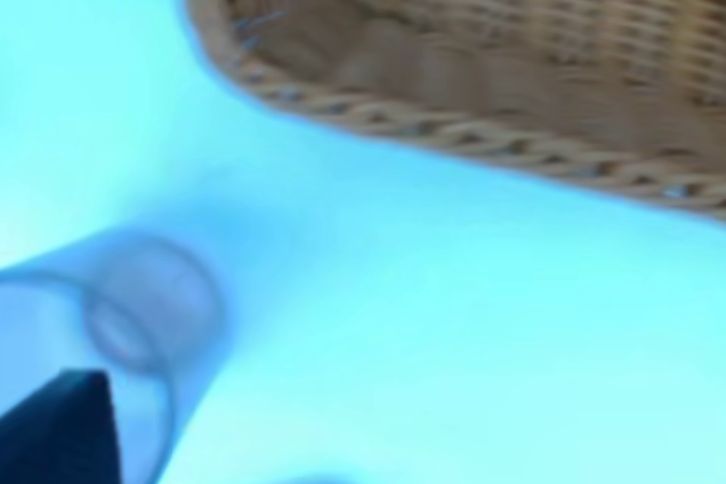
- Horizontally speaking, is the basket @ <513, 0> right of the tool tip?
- yep
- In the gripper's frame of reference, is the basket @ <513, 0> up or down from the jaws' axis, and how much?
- 2.4 centimeters up
